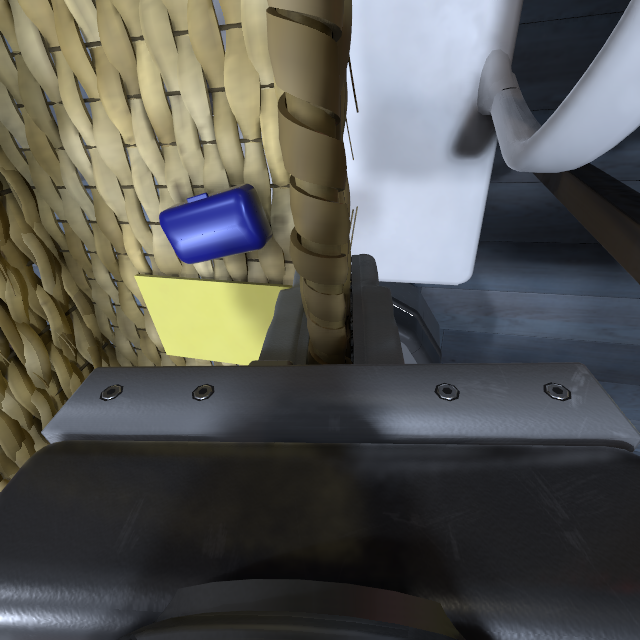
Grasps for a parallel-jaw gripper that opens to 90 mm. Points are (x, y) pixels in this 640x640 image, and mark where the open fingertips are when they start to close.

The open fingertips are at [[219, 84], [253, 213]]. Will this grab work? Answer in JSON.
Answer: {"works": false, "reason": "finger_hits_object"}

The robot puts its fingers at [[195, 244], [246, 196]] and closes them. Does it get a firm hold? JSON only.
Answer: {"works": false, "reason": "too_narrow"}

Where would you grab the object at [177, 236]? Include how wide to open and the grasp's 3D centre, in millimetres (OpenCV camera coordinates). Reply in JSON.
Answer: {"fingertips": [[195, 170], [239, 265]], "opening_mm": 60, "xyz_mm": [-61, -60, 212]}

